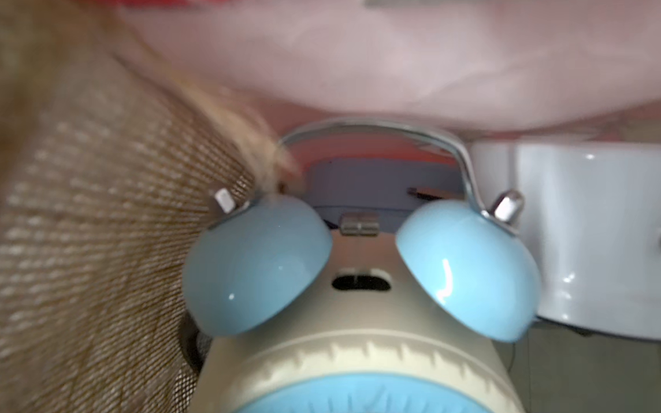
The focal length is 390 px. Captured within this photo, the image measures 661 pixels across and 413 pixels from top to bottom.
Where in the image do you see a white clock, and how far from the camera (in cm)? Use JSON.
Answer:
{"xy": [638, 242], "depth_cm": 8.9}

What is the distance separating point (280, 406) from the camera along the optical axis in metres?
0.075

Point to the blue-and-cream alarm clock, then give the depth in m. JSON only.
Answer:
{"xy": [352, 369], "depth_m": 0.074}

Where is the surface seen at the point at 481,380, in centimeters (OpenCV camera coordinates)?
(3.1, 3.4, 7.7)

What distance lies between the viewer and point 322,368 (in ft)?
0.244

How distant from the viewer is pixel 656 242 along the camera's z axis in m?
0.088

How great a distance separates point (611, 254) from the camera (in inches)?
3.59

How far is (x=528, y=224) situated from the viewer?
10.1 centimetres

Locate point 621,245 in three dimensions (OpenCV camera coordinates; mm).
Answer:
(71, 9, 90)

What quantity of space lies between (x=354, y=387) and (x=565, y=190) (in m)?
0.070

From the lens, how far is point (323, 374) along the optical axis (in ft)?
0.243

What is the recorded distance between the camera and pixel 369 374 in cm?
7.3

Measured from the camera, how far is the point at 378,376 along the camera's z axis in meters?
0.073

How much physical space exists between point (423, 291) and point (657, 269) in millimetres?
57
